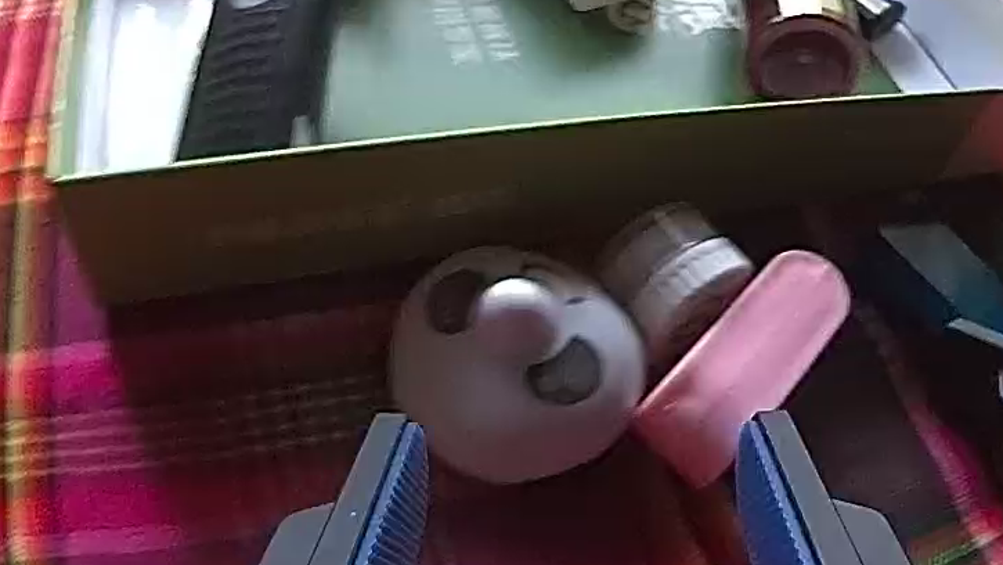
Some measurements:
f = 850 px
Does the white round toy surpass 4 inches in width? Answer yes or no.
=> No.
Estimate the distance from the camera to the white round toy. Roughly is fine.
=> 5 inches.
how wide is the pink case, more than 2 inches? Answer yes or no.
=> No.
